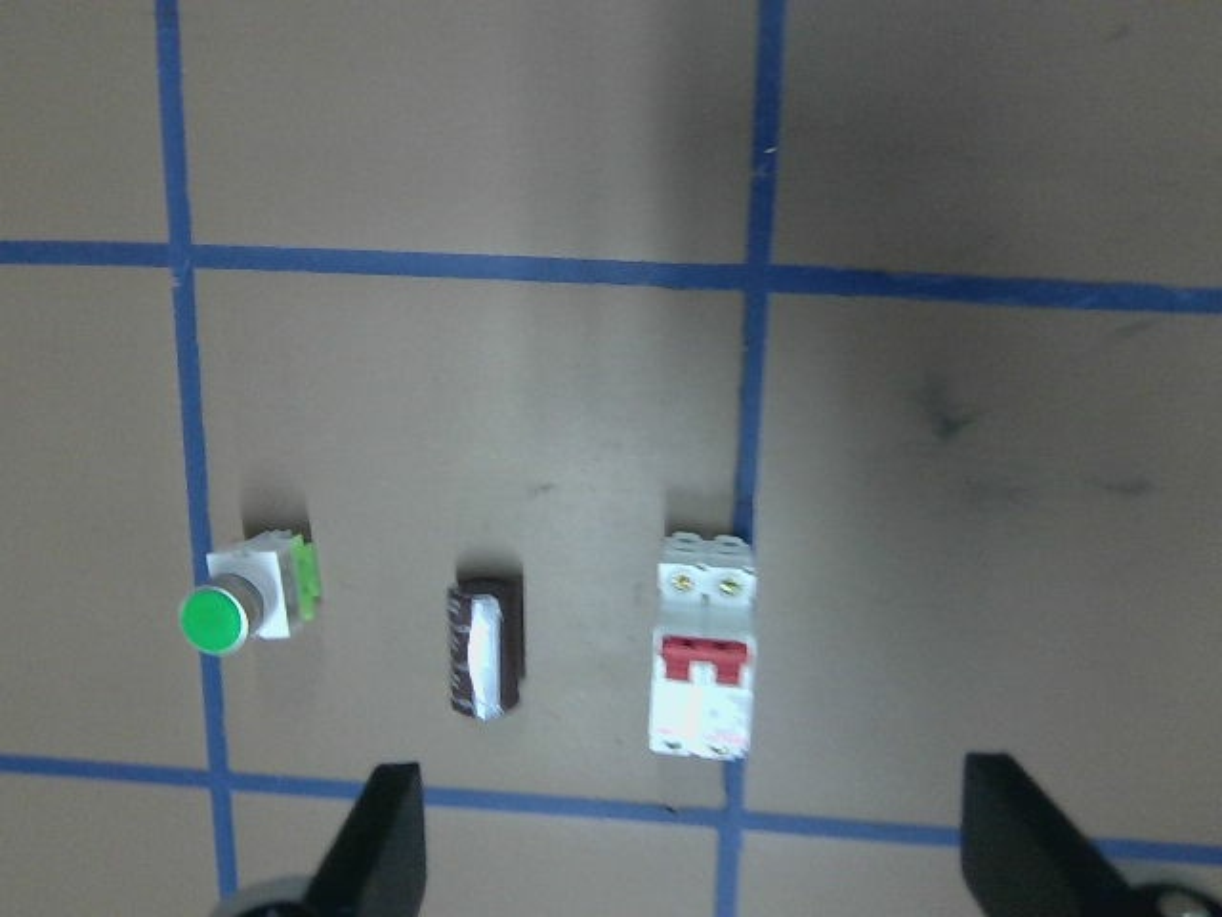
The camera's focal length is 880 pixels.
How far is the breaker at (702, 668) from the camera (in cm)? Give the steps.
Actual size ~ 8.2 cm
Endpoints: (699, 754), (709, 541)
Size in the image = sqrt((709 - 699)**2 + (754 - 541)**2) = 213 px
Distance = focal length * actual size / size in the image = 880 * 8.2 / 213 = 33.9 cm
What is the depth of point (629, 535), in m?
0.373
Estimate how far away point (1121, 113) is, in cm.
32.6
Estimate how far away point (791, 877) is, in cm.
39.8
